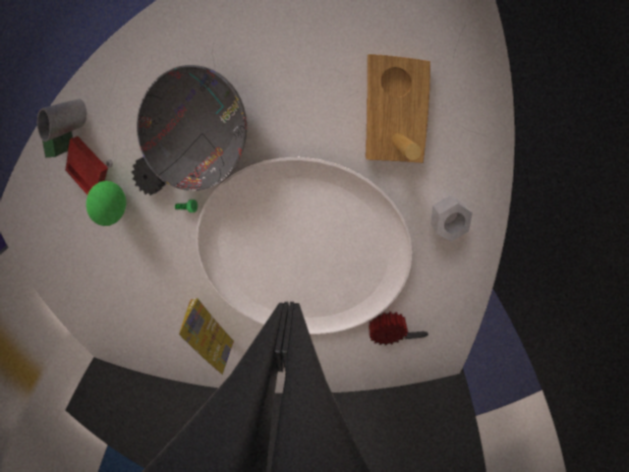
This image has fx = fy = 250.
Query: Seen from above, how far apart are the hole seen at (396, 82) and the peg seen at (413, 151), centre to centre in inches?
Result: 2.0
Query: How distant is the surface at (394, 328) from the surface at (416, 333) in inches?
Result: 2.4
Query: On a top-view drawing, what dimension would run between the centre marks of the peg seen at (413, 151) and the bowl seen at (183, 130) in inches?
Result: 7.2
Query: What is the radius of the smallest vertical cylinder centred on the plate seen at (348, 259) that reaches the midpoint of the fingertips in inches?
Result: 3.0
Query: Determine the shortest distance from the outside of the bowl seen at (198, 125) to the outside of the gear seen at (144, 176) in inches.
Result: 0.7
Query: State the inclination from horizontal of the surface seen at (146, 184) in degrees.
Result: 1
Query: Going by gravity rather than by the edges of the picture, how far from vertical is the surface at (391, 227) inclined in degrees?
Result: 70
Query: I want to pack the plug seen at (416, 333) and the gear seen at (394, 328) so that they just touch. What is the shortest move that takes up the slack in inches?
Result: 0.2
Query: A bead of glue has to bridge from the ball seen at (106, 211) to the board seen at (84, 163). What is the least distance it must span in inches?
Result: 0.3
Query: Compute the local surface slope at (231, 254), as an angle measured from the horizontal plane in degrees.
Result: 0
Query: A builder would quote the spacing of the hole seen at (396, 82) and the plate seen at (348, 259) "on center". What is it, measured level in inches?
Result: 8.3
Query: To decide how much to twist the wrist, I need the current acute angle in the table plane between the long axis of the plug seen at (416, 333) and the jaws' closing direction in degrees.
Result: 4
